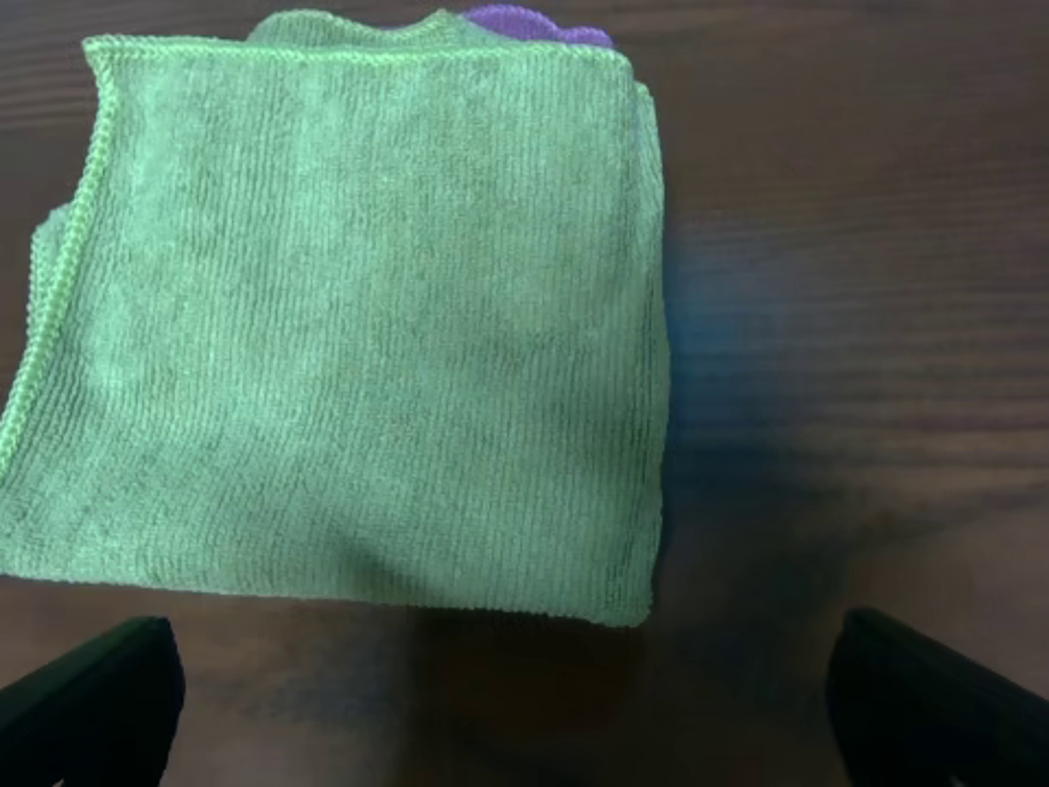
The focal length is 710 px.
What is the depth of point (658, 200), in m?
0.165
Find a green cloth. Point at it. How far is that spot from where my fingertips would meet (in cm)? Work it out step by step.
Where the fingertips would meet: pixel (483, 646), depth ≈ 9.5 cm
Green cloth: pixel (342, 392), depth ≈ 15.7 cm
Forward = object depth − fingertip depth = 15.7 − 9.5 = 6.2 cm
Right of the fingertips ≈ -3.2 cm
Down from the fingertips ≈ -3.4 cm
Total distance = √(forward² + right² + down²) = √(6.2² + (-3.2)² + (-3.4)²) = 7.8 cm
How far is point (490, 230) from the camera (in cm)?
15.7
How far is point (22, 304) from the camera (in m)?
0.249
